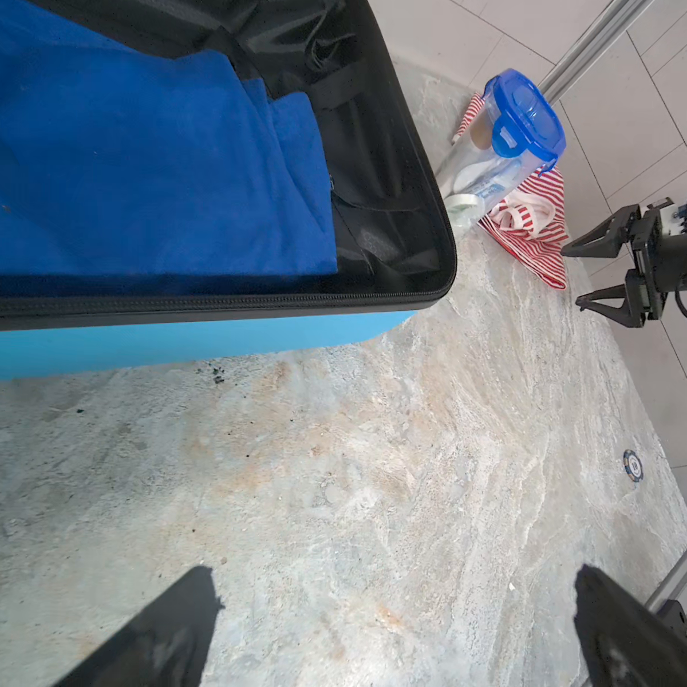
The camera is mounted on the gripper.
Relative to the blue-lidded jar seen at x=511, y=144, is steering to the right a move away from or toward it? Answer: toward
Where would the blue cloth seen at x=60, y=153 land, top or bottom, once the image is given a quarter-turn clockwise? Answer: top
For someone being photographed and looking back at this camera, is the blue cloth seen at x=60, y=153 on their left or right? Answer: right
